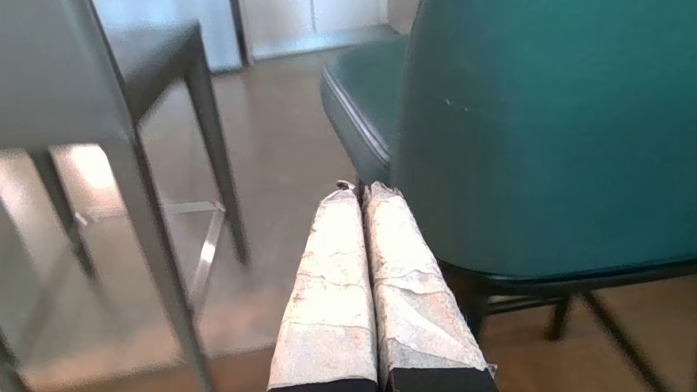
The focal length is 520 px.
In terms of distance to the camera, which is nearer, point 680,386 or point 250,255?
point 680,386

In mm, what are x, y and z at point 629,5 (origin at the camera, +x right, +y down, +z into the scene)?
(117, -79, 225)

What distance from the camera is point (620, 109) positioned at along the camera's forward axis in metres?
0.259

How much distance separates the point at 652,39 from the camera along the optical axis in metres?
0.235

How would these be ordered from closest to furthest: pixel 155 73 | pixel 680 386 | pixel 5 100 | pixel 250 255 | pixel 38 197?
1. pixel 5 100
2. pixel 155 73
3. pixel 680 386
4. pixel 250 255
5. pixel 38 197

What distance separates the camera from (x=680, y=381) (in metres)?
0.922

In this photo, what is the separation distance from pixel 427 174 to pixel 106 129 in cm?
44.8

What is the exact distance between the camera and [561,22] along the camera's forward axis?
9.30 inches

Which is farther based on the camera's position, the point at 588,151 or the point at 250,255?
the point at 250,255

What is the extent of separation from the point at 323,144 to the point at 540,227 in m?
1.475

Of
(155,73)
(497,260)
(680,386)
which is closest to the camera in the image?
(497,260)

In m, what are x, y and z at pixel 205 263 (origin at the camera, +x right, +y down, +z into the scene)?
(-0.354, 0.167, 1.246)

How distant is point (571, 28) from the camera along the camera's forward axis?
23.6 centimetres

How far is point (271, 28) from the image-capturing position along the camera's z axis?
2.529 meters

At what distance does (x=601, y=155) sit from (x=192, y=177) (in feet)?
4.902

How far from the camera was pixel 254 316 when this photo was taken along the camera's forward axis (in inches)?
43.04

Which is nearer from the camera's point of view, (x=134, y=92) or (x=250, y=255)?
(x=134, y=92)

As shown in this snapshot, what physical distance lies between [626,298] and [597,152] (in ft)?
3.158

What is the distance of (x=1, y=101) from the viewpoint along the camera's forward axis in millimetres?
583

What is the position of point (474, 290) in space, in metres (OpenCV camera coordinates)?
(0.093, 0.070, 0.382)

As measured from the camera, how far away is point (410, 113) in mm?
318

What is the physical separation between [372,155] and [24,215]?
1.427m

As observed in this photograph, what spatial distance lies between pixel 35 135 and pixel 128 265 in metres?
0.708
